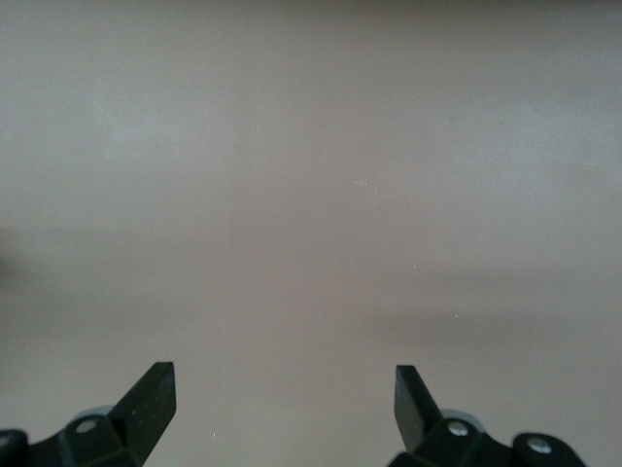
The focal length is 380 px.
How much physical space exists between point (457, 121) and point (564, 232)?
232 mm

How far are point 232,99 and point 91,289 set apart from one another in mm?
358

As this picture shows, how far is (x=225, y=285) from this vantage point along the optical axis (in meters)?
0.571

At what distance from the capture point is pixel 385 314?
576 mm

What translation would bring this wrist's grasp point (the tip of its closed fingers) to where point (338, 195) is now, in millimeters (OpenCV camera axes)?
(48, -118, 387)

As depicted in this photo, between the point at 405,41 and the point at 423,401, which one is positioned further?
the point at 405,41

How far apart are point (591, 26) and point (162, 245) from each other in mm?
684

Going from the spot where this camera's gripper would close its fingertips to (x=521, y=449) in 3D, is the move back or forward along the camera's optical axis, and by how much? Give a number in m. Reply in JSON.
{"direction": "back", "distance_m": 0.070}

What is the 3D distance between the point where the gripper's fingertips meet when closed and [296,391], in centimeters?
47.0

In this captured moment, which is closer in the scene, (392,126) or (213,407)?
(392,126)

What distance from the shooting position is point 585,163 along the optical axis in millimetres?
542

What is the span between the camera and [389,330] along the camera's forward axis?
0.579 metres

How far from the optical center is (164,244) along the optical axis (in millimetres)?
563

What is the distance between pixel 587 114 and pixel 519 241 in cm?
20.3

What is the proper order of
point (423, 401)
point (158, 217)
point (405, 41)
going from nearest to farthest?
1. point (423, 401)
2. point (405, 41)
3. point (158, 217)

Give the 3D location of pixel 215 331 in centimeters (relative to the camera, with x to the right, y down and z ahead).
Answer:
(-15.2, 14.9, 58.1)

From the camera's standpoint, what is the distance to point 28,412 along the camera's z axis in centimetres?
60.1

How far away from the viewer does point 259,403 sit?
598 mm

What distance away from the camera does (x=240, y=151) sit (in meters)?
0.542

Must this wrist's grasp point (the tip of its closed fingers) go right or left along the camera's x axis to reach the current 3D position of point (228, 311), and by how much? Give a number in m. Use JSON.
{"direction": "left", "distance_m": 0.119}

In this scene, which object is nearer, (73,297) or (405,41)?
(405,41)

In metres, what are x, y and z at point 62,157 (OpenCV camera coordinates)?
(-0.367, -0.114, 0.545)

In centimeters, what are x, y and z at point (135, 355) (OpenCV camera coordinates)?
(-28.0, 19.0, 58.8)

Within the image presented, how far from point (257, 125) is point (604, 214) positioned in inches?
20.82

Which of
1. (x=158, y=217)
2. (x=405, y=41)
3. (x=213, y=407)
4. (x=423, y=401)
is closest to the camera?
(x=423, y=401)

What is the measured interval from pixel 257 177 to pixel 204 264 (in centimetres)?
15.3

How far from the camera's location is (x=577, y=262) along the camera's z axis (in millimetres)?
563
